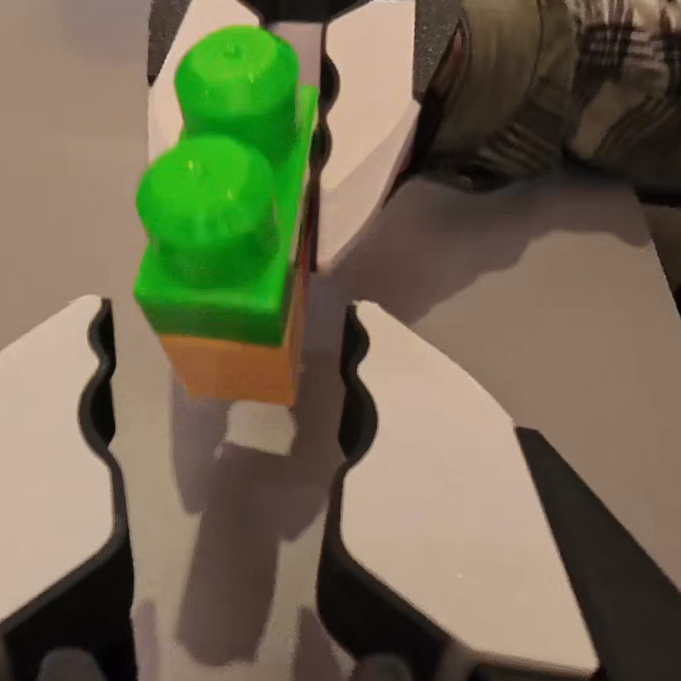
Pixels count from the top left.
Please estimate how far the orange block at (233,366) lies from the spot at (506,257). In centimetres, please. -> 26.1 cm.
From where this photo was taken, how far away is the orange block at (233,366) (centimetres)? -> 14.5 cm.
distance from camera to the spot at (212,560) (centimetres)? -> 24.2 cm.
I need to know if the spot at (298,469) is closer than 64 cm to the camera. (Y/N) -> Y.
